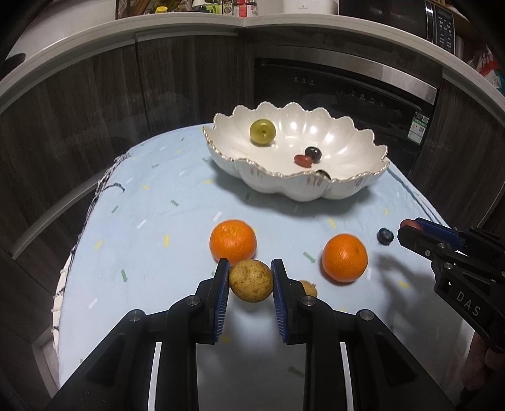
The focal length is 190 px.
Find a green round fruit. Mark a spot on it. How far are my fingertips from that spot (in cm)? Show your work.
Where the fingertips would meet: pixel (249, 265), depth: about 13.1 cm
Green round fruit: pixel (263, 131), depth: about 32.0 cm
Forward = object depth - fingertip depth = 32.0 - 13.1 = 18.9 cm
Right of the fingertips: about 2.4 cm
Down from the fingertips: about -18.1 cm
Straight-line distance = sqrt(forward^2 + right^2 + down^2) = sqrt(18.9^2 + 2.4^2 + (-18.1)^2) = 26.3 cm
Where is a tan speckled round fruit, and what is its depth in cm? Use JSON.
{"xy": [251, 280], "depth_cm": 10.1}
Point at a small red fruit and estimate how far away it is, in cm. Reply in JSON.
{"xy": [303, 160], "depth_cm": 28.8}
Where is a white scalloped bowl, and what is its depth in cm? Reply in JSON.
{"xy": [347, 186], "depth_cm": 18.9}
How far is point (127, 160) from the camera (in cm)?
32.5
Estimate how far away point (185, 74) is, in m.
0.437
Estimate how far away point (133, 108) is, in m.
0.387
